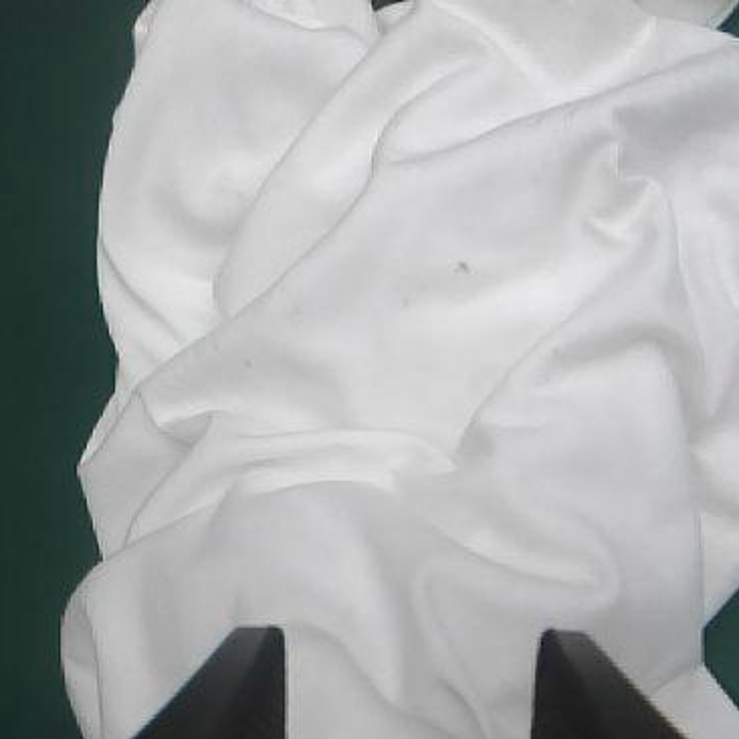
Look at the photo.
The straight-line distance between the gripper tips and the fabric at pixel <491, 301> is 15 centimeters.
